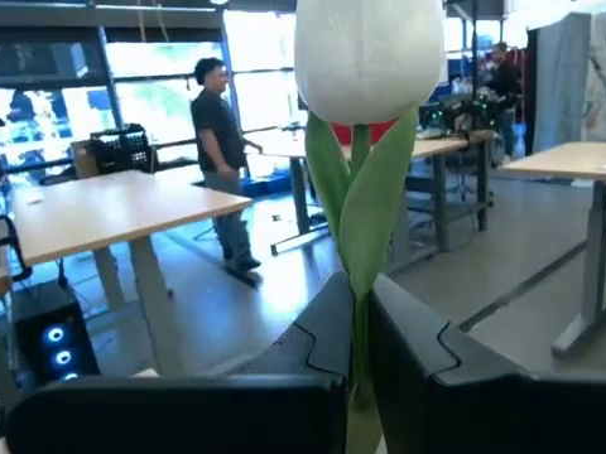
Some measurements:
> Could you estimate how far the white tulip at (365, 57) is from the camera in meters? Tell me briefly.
From the viewpoint of this photo, the white tulip at (365, 57) is 0.09 m away.
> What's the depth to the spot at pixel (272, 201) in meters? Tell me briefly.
From where the picture was taken, the spot at pixel (272, 201) is about 5.06 m away.
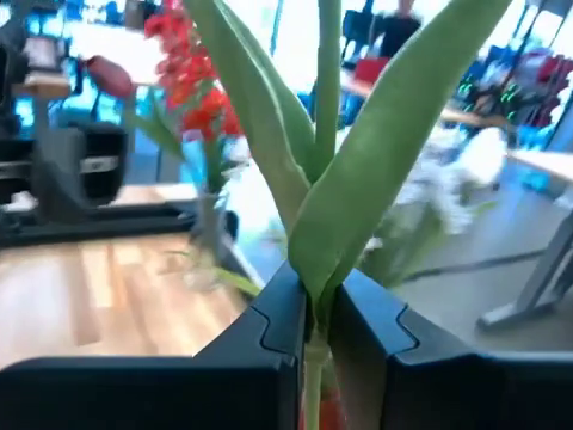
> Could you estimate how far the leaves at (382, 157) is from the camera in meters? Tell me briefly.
From the viewpoint of this photo, the leaves at (382, 157) is 0.08 m away.
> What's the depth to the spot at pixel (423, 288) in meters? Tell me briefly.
From where the picture was taken, the spot at pixel (423, 288) is about 2.21 m away.
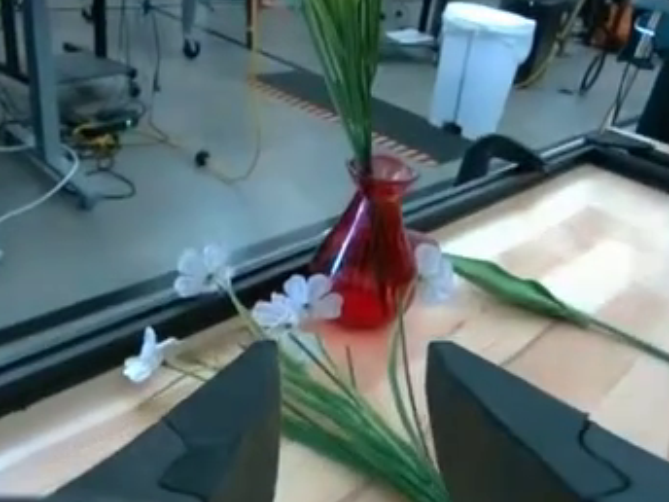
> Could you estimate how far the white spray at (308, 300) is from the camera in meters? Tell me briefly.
From the viewpoint of this photo, the white spray at (308, 300) is 0.37 m away.
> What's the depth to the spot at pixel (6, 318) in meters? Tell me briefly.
From where the picture was taken, the spot at pixel (6, 318) is about 1.60 m away.
